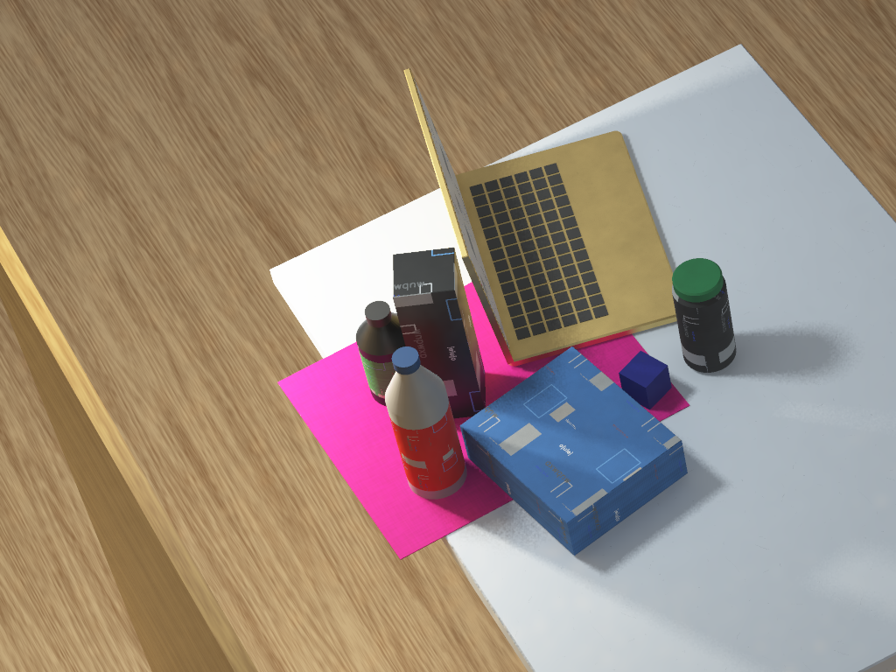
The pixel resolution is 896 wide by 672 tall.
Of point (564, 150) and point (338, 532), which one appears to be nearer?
point (564, 150)

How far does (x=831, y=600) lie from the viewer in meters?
3.606

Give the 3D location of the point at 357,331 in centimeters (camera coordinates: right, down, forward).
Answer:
(-10.5, -0.6, 384.5)

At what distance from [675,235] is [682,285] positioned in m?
0.250

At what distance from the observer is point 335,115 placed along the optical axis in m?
5.447

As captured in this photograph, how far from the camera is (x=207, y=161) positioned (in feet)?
17.802

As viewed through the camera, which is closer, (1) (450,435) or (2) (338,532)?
(1) (450,435)

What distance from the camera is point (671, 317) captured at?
389.3 centimetres

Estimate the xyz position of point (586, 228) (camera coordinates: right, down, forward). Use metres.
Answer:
(0.167, -0.129, 4.006)

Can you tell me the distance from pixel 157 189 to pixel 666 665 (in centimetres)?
203.8

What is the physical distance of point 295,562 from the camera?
15.921 feet

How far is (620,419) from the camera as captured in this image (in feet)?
12.270

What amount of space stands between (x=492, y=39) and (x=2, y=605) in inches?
51.23

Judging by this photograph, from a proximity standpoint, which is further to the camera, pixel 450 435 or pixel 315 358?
pixel 315 358

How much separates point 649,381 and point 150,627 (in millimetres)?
743

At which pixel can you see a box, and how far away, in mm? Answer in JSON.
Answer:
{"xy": [574, 450], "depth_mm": 3722}

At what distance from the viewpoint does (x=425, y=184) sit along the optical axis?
5310 mm

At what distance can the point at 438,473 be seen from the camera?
3754mm
